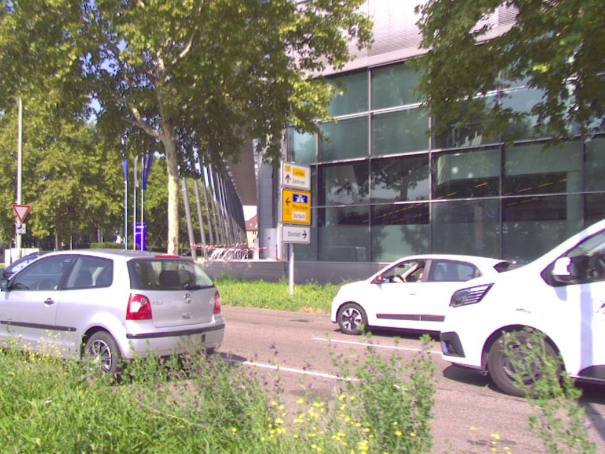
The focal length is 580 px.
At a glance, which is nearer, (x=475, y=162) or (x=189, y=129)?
(x=189, y=129)

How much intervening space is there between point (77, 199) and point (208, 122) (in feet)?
93.8

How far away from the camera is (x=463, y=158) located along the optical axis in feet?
105

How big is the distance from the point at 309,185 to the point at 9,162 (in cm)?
3636

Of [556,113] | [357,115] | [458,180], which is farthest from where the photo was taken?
[458,180]

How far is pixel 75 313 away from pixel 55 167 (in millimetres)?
43467

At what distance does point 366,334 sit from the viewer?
11.2 m

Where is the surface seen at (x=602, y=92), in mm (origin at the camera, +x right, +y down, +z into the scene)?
(7686, -3373, 16394)

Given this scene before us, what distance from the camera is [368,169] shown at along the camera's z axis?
83.8ft

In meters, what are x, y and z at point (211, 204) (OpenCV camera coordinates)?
(-9.57, -2.36, 60.10)

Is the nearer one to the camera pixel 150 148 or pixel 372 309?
pixel 372 309

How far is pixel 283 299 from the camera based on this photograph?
15732mm

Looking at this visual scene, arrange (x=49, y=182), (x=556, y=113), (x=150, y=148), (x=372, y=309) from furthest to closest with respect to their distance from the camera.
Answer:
(x=49, y=182) → (x=150, y=148) → (x=556, y=113) → (x=372, y=309)

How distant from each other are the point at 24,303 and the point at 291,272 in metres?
21.0

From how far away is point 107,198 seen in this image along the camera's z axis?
5135 cm

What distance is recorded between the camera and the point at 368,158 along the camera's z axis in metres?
25.6

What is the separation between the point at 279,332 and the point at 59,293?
599 centimetres

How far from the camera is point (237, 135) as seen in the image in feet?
76.9

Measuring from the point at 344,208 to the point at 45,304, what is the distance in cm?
2063

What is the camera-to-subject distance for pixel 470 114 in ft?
48.3

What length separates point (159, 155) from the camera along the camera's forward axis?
72.3 ft

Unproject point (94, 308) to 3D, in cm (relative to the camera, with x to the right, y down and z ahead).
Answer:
(-219, 84, 584)

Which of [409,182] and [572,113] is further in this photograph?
[409,182]
